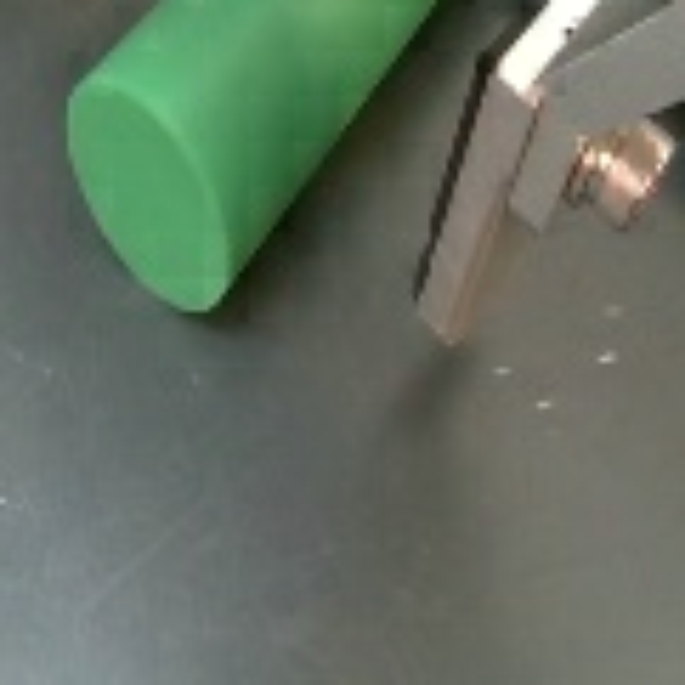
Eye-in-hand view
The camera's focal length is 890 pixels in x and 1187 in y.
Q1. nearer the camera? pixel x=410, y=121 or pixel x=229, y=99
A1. pixel x=229, y=99

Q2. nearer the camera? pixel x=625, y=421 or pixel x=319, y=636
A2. pixel x=319, y=636

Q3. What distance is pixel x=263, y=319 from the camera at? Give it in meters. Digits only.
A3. 0.144

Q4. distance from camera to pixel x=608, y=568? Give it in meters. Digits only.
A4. 0.134

